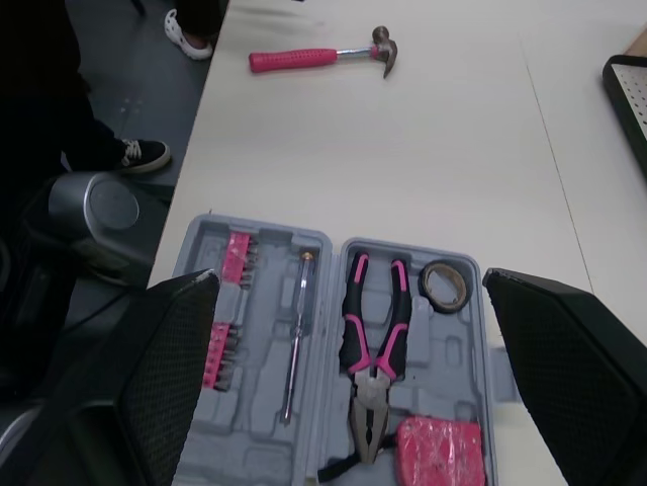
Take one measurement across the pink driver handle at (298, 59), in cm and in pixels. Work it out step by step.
Actual size ~ 9.6 cm
Edges: (250, 63), (337, 57)
Size in pixels = sqrt((337 - 250)**2 + (63 - 57)**2) = 87 px
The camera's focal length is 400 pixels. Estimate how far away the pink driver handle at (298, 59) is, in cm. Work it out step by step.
Depth = focal length * actual size / size in pixels = 400 * 9.6 / 87 = 44.1 cm
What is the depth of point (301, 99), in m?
0.432
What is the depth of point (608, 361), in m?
0.061
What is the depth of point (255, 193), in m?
0.369
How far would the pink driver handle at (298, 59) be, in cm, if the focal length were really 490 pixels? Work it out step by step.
Depth = focal length * actual size / size in pixels = 490 * 9.6 / 87 = 54.1 cm
